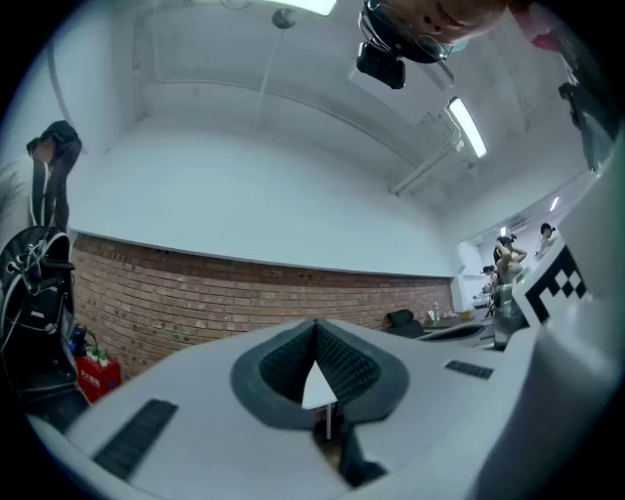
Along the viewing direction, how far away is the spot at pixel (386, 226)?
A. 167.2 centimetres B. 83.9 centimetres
A
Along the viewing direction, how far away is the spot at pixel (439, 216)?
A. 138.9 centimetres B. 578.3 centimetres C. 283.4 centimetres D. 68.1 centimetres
C
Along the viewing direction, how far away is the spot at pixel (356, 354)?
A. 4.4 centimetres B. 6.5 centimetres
B
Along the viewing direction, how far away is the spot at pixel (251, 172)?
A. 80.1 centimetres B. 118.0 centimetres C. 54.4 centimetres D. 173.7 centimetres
B
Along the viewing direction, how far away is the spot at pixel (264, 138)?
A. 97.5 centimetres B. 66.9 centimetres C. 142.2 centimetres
C
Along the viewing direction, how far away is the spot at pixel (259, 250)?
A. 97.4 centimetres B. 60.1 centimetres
A
